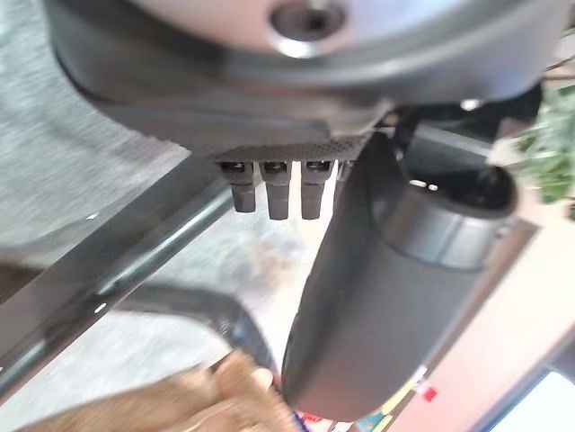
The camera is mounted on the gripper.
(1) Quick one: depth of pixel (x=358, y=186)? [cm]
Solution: 5.8 centimeters
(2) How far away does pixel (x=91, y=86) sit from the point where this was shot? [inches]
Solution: 2.0 inches
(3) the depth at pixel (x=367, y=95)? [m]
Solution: 0.047 meters
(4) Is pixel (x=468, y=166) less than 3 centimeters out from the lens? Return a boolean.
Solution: False
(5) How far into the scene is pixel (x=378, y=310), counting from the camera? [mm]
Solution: 56 millimeters
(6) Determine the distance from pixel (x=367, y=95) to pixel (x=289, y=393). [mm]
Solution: 84 millimeters
